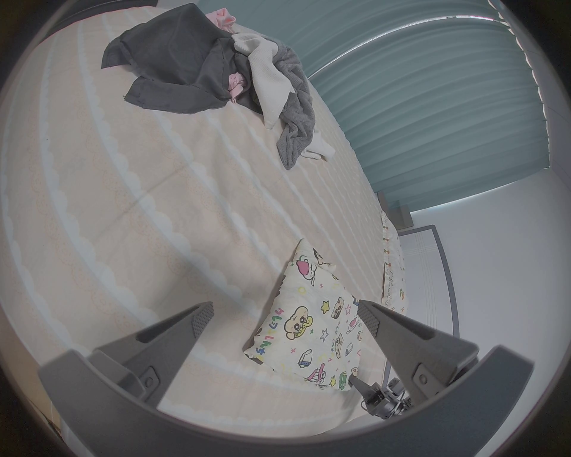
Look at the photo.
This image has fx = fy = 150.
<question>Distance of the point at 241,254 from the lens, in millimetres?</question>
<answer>about 194 mm</answer>
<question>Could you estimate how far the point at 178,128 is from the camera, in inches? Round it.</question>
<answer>about 6 in</answer>
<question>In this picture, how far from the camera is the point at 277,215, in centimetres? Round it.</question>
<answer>about 26 cm</answer>
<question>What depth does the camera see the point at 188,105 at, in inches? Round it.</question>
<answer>about 7 in</answer>
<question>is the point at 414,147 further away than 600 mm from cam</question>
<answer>yes</answer>
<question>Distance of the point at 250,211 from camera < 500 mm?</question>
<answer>yes</answer>
